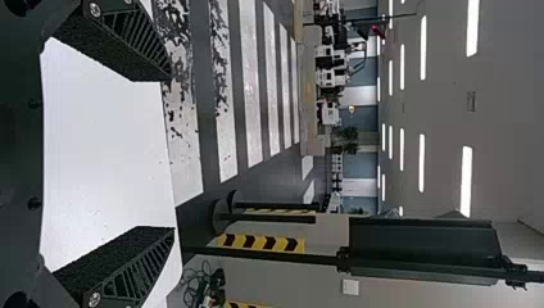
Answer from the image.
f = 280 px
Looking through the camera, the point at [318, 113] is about 9.21 m away.
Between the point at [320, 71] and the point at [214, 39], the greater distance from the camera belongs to the point at [320, 71].
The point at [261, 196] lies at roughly 3.75 m from the camera.
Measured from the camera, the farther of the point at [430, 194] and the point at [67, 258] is the point at [430, 194].
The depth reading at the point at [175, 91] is 1.95 m.
